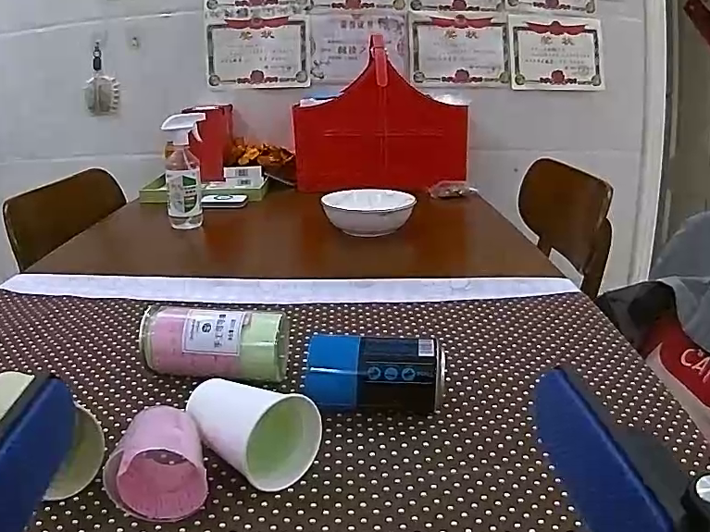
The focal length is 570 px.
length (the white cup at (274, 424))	0.10 m
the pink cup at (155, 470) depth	0.35 m
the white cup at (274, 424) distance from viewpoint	0.40 m
